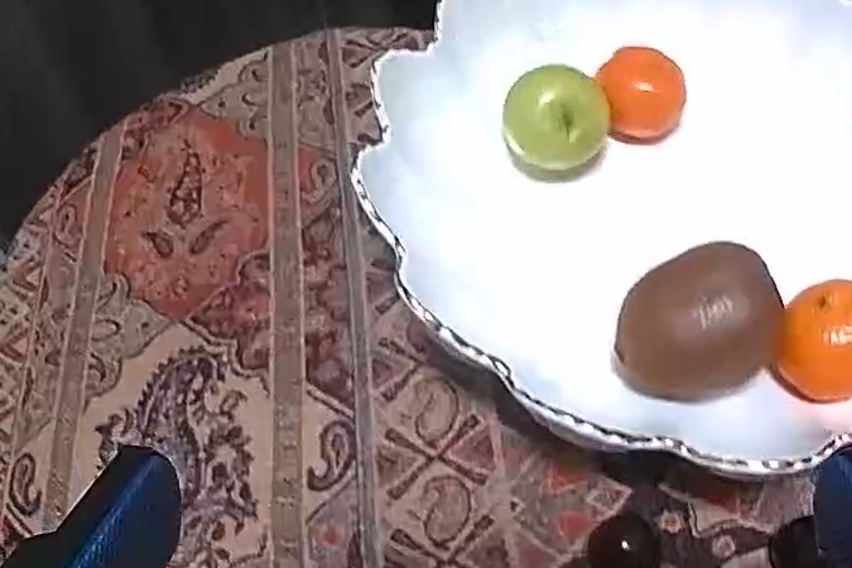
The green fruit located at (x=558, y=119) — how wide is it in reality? 48 mm
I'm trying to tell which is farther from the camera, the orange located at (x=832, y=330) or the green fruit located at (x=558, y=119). the green fruit
